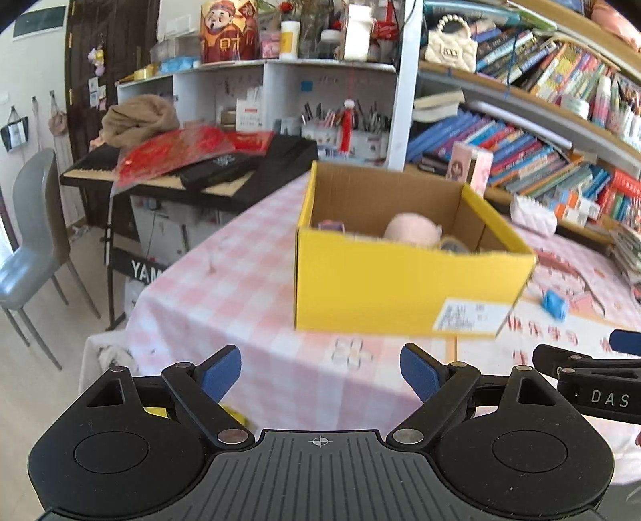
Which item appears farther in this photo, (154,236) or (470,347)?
(154,236)

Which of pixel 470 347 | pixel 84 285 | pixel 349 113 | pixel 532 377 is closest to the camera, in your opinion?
pixel 532 377

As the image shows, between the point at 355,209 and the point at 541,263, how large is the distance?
39.0 centimetres

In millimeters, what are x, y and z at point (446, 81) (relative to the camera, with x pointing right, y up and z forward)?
(333, 520, 626)

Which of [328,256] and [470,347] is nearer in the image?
[328,256]

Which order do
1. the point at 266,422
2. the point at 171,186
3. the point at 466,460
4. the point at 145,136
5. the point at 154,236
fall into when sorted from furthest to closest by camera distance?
the point at 154,236 → the point at 145,136 → the point at 171,186 → the point at 266,422 → the point at 466,460

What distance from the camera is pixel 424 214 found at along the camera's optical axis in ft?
1.40

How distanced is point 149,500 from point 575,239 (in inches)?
37.03

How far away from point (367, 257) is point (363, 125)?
2.534 feet

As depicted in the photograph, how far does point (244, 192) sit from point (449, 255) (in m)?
0.45

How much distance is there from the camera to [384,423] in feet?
0.92

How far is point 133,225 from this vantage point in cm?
163.9

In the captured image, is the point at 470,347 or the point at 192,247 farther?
the point at 192,247

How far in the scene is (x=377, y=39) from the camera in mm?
612

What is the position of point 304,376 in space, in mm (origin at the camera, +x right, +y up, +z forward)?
(-18, -98, 283)

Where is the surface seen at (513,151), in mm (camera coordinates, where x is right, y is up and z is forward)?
(512, 333, 630)

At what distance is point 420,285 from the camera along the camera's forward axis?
258 mm

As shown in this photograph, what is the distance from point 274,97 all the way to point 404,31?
18.01 inches

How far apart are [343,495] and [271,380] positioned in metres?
0.28

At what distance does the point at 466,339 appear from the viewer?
308 mm

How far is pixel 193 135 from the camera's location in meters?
0.77

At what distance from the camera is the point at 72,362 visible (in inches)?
38.16

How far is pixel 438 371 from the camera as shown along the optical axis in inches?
4.05
